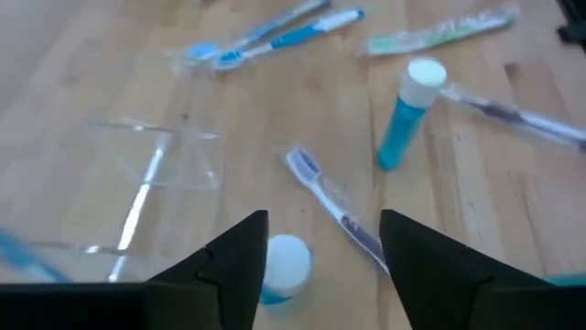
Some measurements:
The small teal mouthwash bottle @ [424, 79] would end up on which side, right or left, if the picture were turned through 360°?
right
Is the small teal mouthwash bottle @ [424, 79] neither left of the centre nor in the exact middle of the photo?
yes
